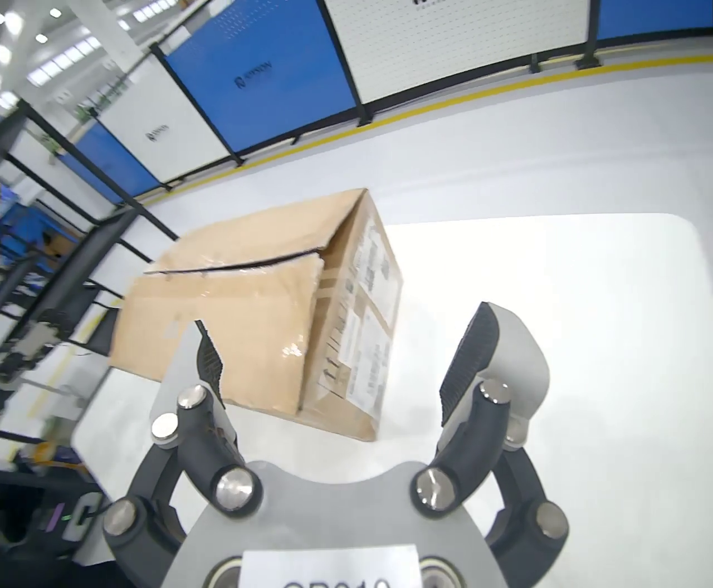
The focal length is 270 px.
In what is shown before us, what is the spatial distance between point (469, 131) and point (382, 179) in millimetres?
572

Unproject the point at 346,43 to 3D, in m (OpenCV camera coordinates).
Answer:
(-0.038, -1.759, 1.778)

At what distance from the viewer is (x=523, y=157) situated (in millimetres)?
1246

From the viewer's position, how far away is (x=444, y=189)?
1.341 meters

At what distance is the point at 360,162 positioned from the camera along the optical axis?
1812 mm

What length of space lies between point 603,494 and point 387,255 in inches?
11.78

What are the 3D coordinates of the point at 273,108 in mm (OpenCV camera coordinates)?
(-674, -1606, 2252)

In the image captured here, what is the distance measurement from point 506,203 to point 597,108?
80.5cm

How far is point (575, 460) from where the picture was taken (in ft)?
0.744

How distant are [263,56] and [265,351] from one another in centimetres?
259.7

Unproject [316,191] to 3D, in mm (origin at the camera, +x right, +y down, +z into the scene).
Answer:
(-240, -691, 1824)

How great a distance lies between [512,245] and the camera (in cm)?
36.1

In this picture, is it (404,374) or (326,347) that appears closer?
(326,347)

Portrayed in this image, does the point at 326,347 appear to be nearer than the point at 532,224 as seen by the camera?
Yes

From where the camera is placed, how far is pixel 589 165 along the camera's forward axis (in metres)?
1.084

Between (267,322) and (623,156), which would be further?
(623,156)

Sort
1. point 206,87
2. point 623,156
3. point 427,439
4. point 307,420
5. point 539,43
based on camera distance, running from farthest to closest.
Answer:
point 206,87
point 539,43
point 623,156
point 427,439
point 307,420

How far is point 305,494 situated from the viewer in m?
0.059

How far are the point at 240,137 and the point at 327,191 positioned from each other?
145.6cm

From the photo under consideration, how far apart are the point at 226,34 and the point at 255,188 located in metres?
1.125

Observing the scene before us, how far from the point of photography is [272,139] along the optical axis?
2501mm

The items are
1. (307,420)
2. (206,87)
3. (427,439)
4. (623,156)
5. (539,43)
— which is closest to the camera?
(307,420)

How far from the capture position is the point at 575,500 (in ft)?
0.699
